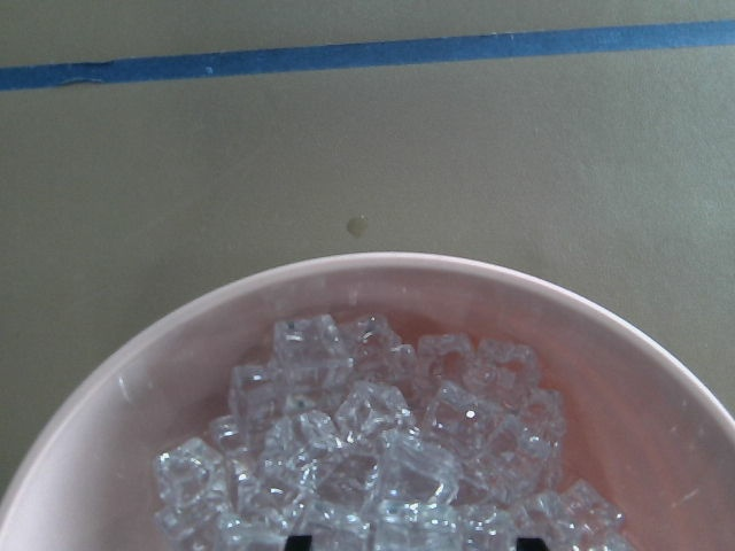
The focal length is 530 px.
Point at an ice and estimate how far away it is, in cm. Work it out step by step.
Location: (417, 471)
Edge pixels: (378, 465), (458, 470)
Size in the image = sqrt((458 - 378)**2 + (470 - 465)**2) = 80 px
Real size ~ 2.7 cm
Distance = focal length * real size / size in the image = 530 * 2.7 / 80 = 17.9 cm
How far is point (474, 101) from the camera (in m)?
0.224
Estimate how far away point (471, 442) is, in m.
0.177
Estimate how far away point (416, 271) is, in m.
0.133
